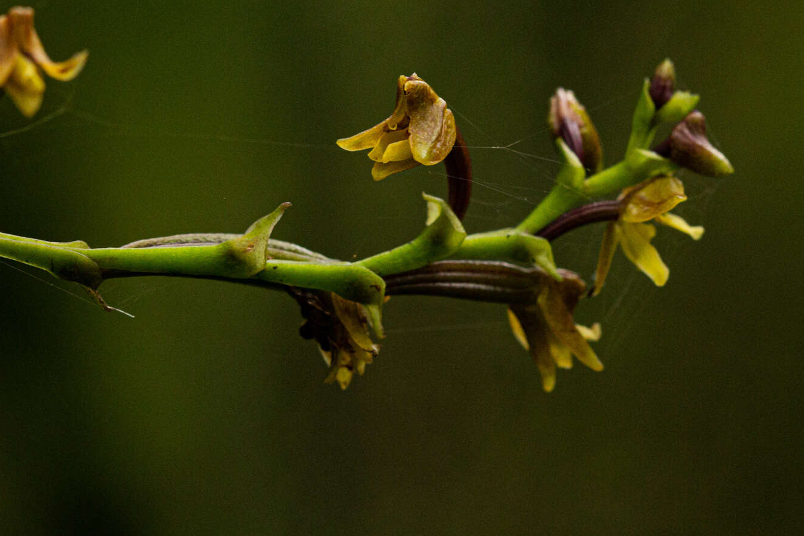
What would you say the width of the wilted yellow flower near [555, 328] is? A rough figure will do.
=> Approximately 0.01m.
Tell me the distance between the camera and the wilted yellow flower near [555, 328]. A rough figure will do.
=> The depth is 0.10m.
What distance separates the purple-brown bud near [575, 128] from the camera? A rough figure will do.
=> 0.11m from the camera.
